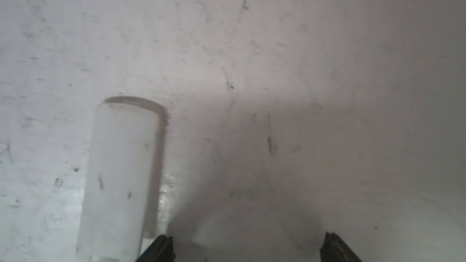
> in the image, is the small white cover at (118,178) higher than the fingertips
yes
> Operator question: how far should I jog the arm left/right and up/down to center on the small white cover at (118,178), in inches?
2.1 to the left; 1.0 up
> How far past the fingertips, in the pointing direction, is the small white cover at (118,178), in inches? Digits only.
0.4
